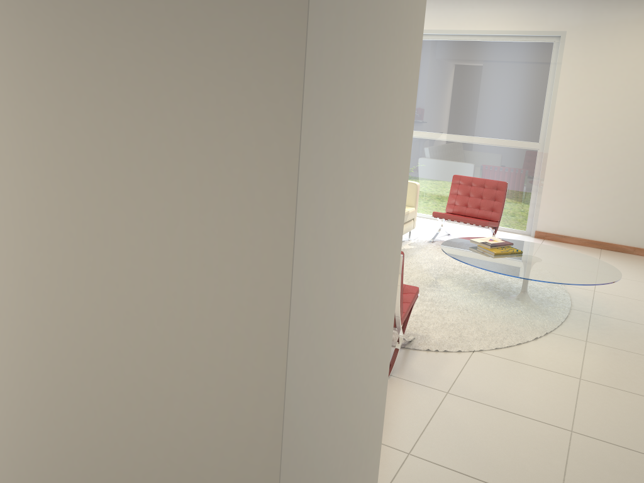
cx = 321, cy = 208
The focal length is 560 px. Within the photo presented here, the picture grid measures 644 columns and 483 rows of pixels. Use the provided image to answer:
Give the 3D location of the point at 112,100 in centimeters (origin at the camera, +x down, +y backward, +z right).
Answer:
(-31, -159, -60)

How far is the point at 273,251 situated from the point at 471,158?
22.7ft

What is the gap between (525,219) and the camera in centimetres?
769

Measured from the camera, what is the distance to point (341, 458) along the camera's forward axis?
1.90m

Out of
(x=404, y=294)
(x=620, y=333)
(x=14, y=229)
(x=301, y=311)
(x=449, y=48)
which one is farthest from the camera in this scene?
(x=449, y=48)

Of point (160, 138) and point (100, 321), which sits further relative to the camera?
point (100, 321)

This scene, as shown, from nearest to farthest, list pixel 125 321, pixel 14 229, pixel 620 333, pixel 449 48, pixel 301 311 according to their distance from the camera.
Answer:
pixel 301 311, pixel 125 321, pixel 14 229, pixel 620 333, pixel 449 48

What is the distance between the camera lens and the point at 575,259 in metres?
5.08

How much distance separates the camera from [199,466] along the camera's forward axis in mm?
1645

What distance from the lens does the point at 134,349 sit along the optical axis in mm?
1704

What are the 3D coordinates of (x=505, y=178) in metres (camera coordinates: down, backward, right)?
(-0.41, -7.74, 2.55)

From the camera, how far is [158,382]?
1.67m

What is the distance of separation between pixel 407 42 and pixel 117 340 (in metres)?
1.33

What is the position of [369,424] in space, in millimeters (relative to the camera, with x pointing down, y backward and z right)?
(819, -2110, 180)

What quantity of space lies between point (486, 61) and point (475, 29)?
45 cm

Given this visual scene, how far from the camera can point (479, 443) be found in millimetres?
2907

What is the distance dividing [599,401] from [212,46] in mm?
3234

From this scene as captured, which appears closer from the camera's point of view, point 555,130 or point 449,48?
point 555,130

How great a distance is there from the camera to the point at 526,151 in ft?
24.8

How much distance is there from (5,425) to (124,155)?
4.16 ft

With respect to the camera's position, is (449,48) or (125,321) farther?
(449,48)

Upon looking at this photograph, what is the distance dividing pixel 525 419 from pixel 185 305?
7.85 feet

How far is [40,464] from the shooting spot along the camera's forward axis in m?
2.03
